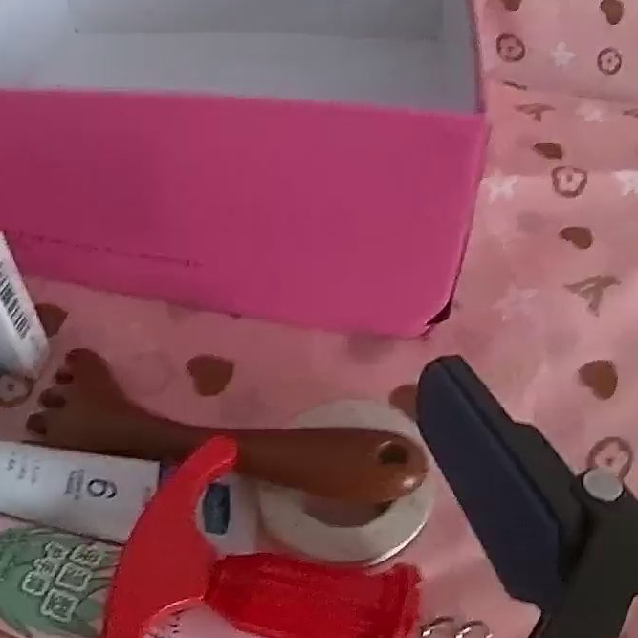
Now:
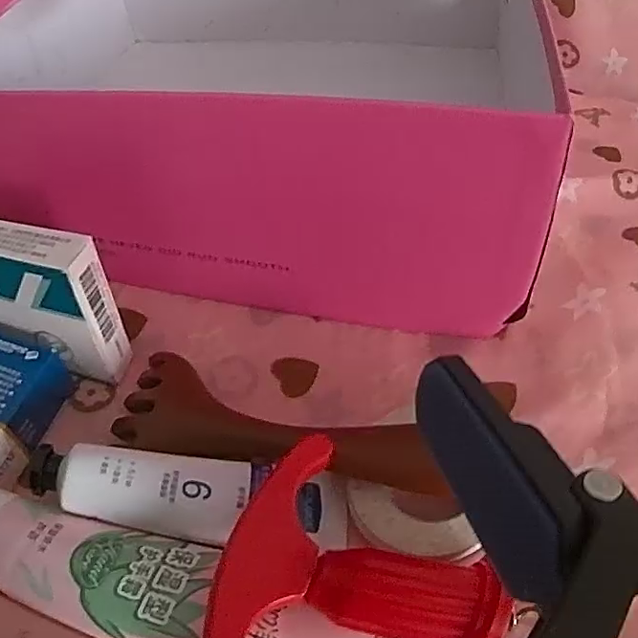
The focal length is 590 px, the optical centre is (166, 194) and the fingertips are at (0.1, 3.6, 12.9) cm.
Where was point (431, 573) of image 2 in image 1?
[333, 579]
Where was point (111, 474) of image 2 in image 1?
[17, 471]
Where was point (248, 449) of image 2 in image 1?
[157, 447]
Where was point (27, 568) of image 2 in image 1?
out of view
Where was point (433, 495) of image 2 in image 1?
[344, 499]
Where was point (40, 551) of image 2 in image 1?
out of view
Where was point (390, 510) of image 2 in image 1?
[297, 513]
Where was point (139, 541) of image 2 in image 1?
[45, 538]
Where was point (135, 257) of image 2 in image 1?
[55, 252]
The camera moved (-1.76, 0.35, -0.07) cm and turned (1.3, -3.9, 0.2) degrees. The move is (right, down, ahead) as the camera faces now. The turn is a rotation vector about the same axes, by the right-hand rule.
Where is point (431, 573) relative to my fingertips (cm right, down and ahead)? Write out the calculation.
Match in image 1: (333, 579)
Lens distortion: too large to triangulate
Estimated depth ~ 11.9 cm
Right of the camera ~ 6.9 cm
Down from the camera ~ 9.9 cm
Offset = (right, down, depth) - fingertips = (6.9, 9.9, 11.9) - (0.1, 3.6, 12.9) = (6.8, 6.3, -1.0) cm
Would closing now pinch that exact spot? no
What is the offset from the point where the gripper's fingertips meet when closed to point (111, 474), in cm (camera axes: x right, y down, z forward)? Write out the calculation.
Match in image 1: (17, 471)
Lens distortion: too large to triangulate
Estimated depth ~ 17.2 cm
Right of the camera ~ -1.8 cm
Down from the camera ~ 8.9 cm
Offset = (right, down, depth) - fingertips = (-1.8, 8.9, 17.2) - (0.1, 3.6, 12.9) = (-1.9, 5.3, 4.3) cm
Would closing now pinch that exact spot? no
